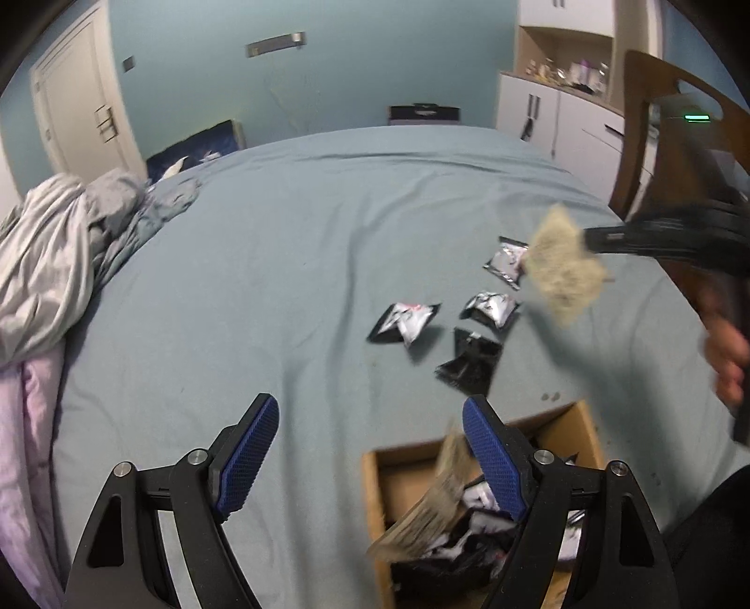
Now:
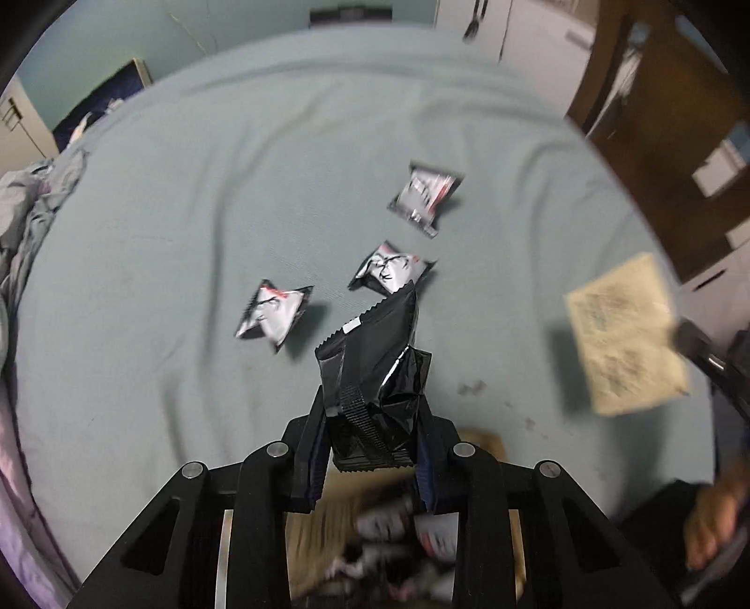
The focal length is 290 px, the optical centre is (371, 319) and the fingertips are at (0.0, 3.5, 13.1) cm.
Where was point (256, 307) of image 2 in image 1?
[389, 317]
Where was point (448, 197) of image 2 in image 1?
[528, 261]
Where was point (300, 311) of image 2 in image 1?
[428, 322]
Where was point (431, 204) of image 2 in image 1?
[515, 266]
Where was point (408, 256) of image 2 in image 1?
[504, 295]
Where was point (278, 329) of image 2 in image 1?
[411, 331]
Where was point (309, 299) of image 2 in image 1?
[434, 316]
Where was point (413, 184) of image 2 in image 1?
[504, 250]
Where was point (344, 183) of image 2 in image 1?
[450, 247]
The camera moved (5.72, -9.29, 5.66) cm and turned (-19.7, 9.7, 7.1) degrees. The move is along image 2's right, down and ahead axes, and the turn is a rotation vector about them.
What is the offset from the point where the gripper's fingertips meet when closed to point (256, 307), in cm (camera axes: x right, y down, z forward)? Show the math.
In image 1: (389, 317)
Lens distortion: small
Corrected for the turn = (389, 317) rotated by (19.7, -9.7, -7.1) degrees = (332, 213)
Disparity in y = 213 - 307 = -94 px
Pixels from centre = 213 - 319 = -106 px
Depth = (focal length * move down - pixels from centre * move ahead) / disparity = (290 * (-9.29) - (-106) * 5.66) / (-94) = (-2694.1 - (-599.96)) / (-94) = -2094.14 / (-94) = 22.3 cm
Right of the camera ≈ -9.4 cm
Down from the camera ≈ -1.0 cm
Offset = (right, down, depth) - fingertips = (-9.4, -1.0, 22.3) - (0.0, 3.5, 13.1) = (-9.4, -4.5, 9.2) cm
Between the fingers? no
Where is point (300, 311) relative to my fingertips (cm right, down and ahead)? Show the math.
In image 1: (428, 322)
Lens distortion: small
Corrected for the turn = (428, 322) rotated by (19.7, -9.7, -7.1) degrees = (373, 215)
Disparity in y = 215 - 311 = -96 px
Pixels from centre = 215 - 319 = -104 px
Depth = (focal length * move down - pixels from centre * move ahead) / disparity = (290 * (-9.29) - (-104) * 5.66) / (-96) = (-2694.1 - (-588.64)) / (-96) = -2105.46 / (-96) = 21.9 cm
Right of the camera = (x - centre x) * depth / focal length = (300 - 371) * 21.9 / 290 = -5.4 cm
Down from the camera = (y - centre y) * depth / focal length = (311 - 319) * 21.9 / 290 = -0.6 cm
Offset = (right, down, depth) - fingertips = (-5.4, -0.6, 21.9) - (0.0, 3.5, 13.1) = (-5.4, -4.1, 8.8) cm
Between the fingers? no
